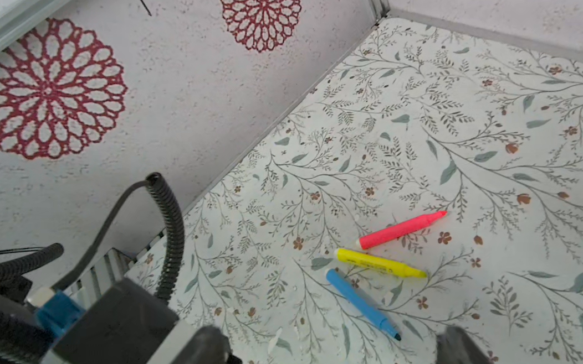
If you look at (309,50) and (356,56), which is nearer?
(356,56)

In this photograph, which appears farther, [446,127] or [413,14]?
[413,14]

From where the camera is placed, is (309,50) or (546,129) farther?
(309,50)

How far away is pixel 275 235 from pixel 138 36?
37.1 centimetres

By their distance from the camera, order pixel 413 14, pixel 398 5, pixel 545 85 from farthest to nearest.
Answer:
1. pixel 398 5
2. pixel 413 14
3. pixel 545 85

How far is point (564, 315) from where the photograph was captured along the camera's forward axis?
0.356m

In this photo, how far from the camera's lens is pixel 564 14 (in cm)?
49.3

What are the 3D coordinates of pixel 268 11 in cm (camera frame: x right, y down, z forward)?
(-4.3, -31.3, 69.8)

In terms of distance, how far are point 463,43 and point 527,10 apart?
0.110m

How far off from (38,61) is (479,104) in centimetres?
64.9

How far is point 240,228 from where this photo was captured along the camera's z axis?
0.631m

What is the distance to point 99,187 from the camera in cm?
69.3

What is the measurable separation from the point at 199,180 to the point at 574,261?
646mm

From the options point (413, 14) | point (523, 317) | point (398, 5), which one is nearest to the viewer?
point (523, 317)

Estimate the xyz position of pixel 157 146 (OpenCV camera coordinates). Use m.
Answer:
(-0.242, -0.065, 0.711)

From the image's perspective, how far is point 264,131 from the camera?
0.822 meters

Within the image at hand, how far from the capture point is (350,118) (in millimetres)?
643

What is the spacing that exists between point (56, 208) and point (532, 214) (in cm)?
71.7

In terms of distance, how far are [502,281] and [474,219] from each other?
0.076 meters

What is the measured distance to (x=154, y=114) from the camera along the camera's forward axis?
0.682m

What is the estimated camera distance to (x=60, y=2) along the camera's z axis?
1.679ft

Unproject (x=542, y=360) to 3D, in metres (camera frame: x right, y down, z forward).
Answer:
(0.240, 0.158, 0.349)

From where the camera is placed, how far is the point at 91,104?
62.2 centimetres
